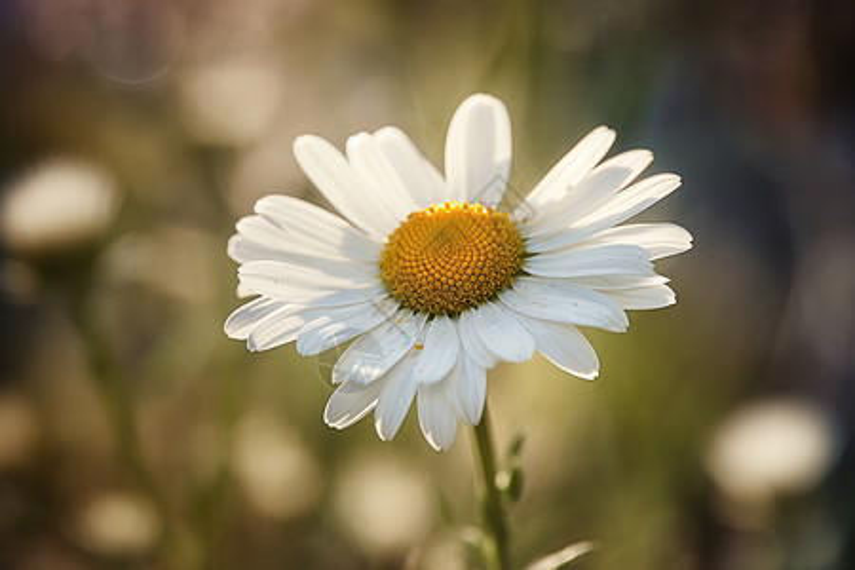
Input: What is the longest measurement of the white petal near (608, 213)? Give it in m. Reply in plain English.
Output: Estimated 0.016 metres.
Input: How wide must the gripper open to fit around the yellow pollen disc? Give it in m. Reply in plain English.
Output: Probably around 0.015 metres.
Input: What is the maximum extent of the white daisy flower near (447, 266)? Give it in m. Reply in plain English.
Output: Probably 0.047 metres.
